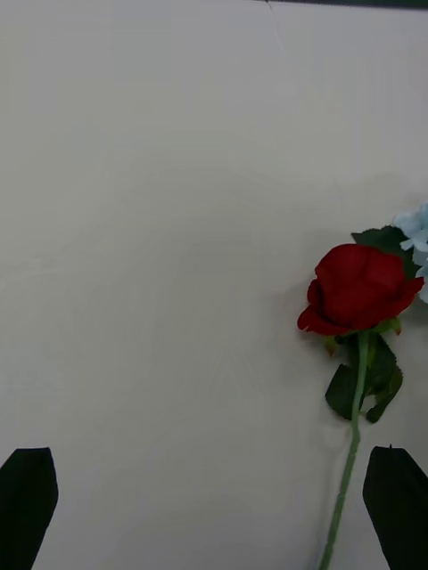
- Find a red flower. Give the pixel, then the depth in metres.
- (358, 290), 0.249 m
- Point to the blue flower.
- (415, 233)
